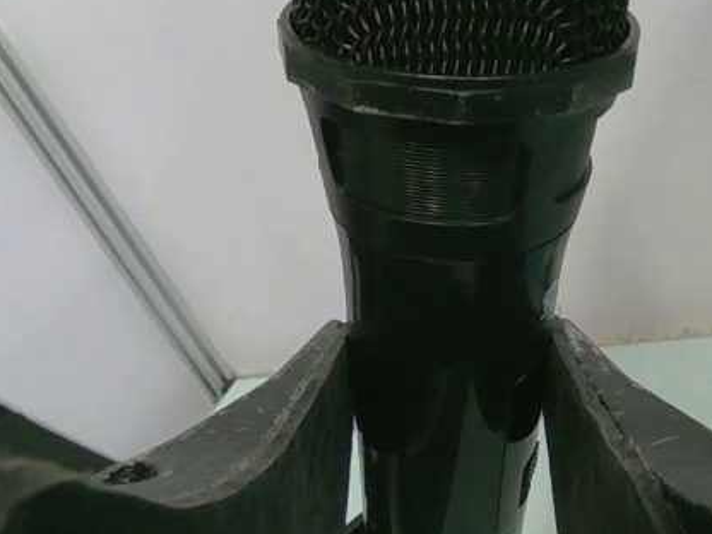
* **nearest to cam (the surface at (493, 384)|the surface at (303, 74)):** The surface at (303, 74)
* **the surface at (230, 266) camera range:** 86.3 cm
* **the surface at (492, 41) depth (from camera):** 9.0 cm
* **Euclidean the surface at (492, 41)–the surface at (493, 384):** 6.0 cm
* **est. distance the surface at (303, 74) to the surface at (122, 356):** 84.2 cm
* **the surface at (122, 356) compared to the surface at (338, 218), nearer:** The surface at (338, 218)
